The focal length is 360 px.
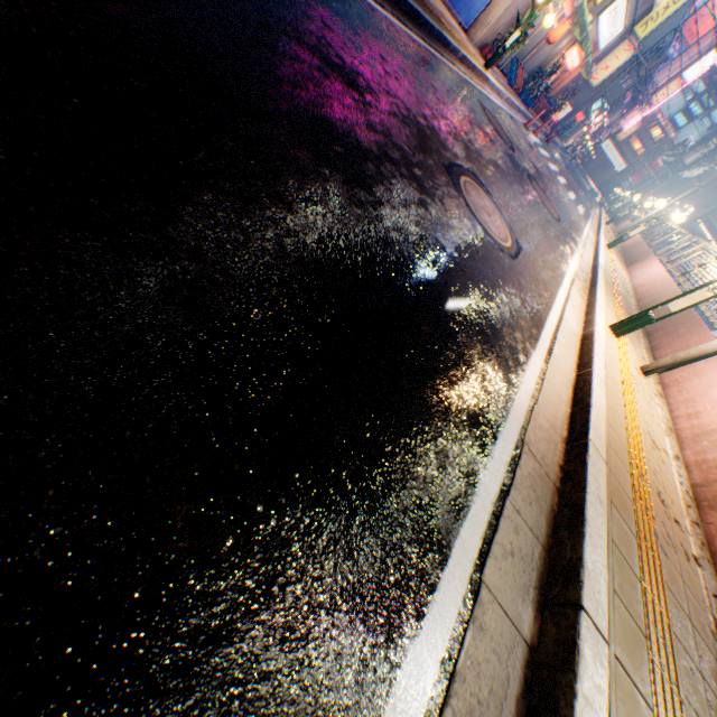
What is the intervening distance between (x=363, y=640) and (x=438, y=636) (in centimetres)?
36

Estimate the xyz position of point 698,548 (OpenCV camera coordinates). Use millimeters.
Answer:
(3184, 1778, 3357)

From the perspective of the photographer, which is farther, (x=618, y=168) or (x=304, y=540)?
(x=618, y=168)

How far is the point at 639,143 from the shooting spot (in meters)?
64.5

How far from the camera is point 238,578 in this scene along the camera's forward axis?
0.96 meters

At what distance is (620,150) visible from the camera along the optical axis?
217 ft

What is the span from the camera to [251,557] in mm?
1002

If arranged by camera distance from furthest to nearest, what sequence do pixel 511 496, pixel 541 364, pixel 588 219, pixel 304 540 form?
pixel 588 219 → pixel 541 364 → pixel 511 496 → pixel 304 540

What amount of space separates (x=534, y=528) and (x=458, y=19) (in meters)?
15.7

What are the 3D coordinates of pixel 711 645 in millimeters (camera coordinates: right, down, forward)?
(2482, 2018, 2518)

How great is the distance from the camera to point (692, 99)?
7750 cm

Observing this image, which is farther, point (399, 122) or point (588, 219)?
point (588, 219)

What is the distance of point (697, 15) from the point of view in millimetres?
39500

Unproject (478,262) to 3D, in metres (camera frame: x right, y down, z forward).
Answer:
(1.15, -0.92, 3.44)

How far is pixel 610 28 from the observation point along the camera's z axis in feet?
62.2

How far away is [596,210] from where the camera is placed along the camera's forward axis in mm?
28188

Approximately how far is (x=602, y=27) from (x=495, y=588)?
88.7 feet

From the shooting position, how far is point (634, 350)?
21.1 feet

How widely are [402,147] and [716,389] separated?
5.87 meters

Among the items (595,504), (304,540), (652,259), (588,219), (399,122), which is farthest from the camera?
(588,219)

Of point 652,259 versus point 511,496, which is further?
point 652,259

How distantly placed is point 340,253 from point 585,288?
686 cm

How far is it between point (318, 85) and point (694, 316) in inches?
365
